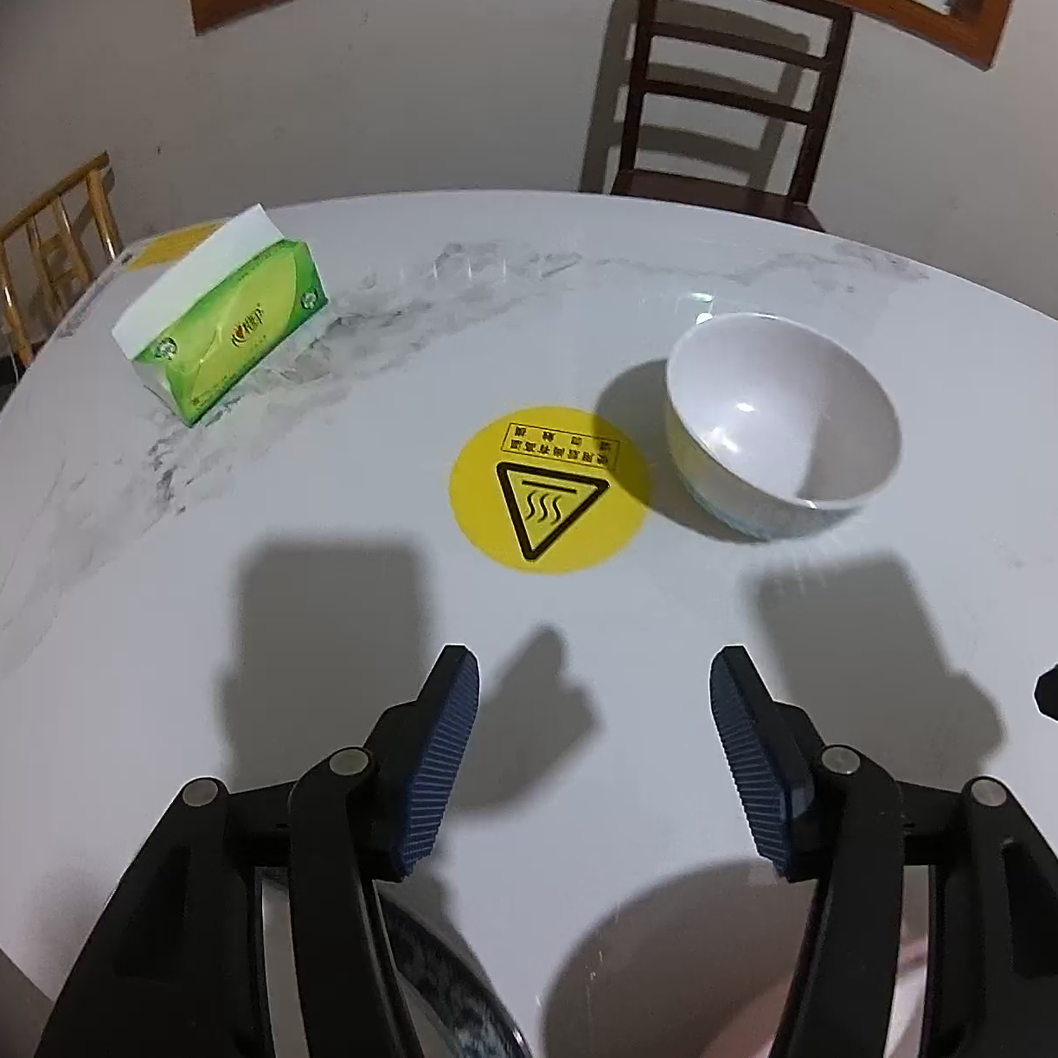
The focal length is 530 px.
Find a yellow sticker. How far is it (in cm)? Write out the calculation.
Location: (547, 485)
Edges: (450, 490), (648, 490)
Size in pixels = 648 - 450 = 198 px
True size ≈ 9.7 cm
Depth = focal length · true size / size in pixels = 530 · 9.7 / 198 = 26.0 cm
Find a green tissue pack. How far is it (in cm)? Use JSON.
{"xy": [191, 337], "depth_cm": 23.8}
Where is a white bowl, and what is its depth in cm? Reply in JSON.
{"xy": [782, 431], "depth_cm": 28.4}
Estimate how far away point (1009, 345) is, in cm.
37.8
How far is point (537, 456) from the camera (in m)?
0.267
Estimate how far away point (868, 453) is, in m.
0.230
